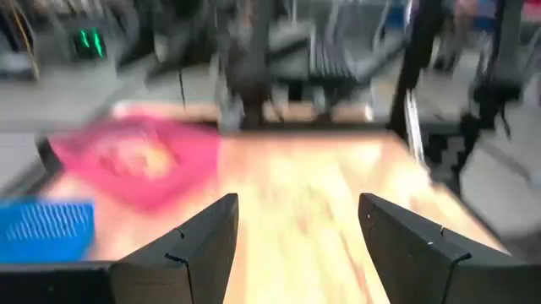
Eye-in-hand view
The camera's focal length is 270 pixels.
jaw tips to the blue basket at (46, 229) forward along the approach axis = 0.216m.
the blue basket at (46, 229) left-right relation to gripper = Left.
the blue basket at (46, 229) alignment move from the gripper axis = 0.322m to the left / 0.168m down.
